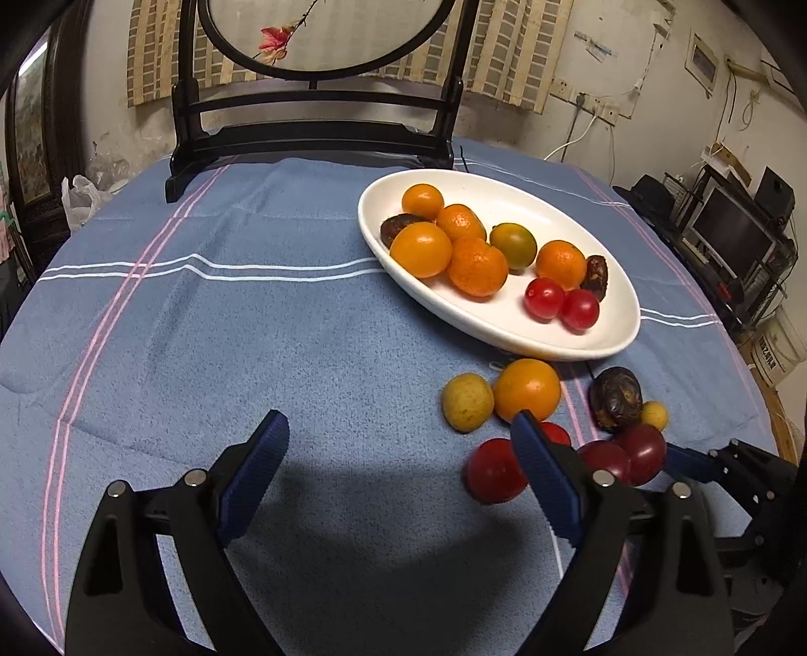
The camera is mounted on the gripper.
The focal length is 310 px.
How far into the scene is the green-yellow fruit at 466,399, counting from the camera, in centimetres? 14.2 centimetres
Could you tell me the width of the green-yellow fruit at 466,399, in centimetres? 2.6 centimetres
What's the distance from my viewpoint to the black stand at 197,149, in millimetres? 292 millimetres
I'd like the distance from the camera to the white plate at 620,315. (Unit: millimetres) 213 millimetres
